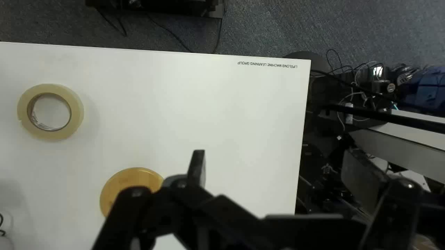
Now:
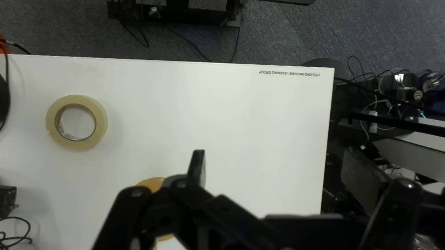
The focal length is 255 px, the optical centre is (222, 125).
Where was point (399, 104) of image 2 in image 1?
[373, 96]
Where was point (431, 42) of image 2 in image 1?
[406, 37]
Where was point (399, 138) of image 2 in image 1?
[374, 128]
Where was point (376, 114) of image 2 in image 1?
[352, 105]
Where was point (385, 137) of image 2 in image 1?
[360, 128]
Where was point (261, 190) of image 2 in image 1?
[240, 179]
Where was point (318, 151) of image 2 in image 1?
[295, 141]
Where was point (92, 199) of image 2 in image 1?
[69, 190]
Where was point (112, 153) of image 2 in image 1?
[88, 144]
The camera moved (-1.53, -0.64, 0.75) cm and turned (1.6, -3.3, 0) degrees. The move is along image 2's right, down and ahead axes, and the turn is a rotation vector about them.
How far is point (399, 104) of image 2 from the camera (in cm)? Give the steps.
In image 1: (373, 96)
Lens distortion: small
Without the rotation = (373, 96) rotated by (-1.6, 3.3, 0) degrees = (393, 102)
Disparity in x = 393 - 399 = -6 px, too small to triangulate
Depth ~ 109.2 cm
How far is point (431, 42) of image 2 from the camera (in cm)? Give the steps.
In image 1: (406, 37)
Lens distortion: small
Without the rotation = (406, 37) rotated by (-1.6, 3.3, 0) degrees = (427, 41)
Disparity in x = 427 - 431 = -4 px, too small to triangulate
Depth ~ 149.5 cm
